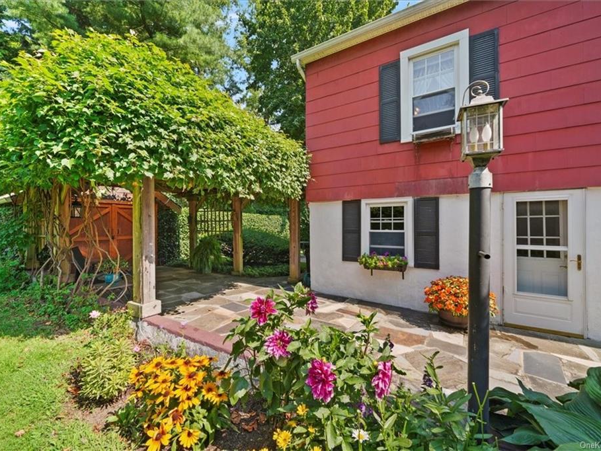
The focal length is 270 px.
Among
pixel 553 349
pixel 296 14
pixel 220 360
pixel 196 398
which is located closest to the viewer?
pixel 196 398

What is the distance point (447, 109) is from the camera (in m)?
4.24

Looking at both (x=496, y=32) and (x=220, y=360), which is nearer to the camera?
(x=220, y=360)

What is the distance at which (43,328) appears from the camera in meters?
3.55

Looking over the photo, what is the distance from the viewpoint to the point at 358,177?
5008 millimetres

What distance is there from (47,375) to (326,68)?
6232 mm

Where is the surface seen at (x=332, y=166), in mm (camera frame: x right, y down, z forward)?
(629, -1175, 5344)

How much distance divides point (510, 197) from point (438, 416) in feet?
11.7

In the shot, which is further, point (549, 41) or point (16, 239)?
point (16, 239)

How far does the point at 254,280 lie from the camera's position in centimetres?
661

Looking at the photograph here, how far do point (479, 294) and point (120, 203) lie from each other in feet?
28.3

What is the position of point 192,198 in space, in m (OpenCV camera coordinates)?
(-3.13, -0.79, 7.54)

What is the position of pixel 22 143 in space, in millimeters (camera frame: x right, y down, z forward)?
(-3289, -964, 3041)

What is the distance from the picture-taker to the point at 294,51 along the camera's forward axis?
35.0 ft

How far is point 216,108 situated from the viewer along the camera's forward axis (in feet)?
12.5

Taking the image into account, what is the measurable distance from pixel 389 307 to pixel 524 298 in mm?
1812

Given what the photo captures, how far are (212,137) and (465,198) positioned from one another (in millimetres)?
3840

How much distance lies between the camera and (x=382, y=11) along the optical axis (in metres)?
11.3

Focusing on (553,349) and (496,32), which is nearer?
(553,349)

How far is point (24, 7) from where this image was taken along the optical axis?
7227 mm

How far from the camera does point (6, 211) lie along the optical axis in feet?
20.7

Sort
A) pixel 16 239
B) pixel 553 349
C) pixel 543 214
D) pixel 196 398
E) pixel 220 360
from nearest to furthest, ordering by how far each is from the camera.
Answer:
pixel 196 398
pixel 220 360
pixel 553 349
pixel 543 214
pixel 16 239

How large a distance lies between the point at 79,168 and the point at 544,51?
5941mm
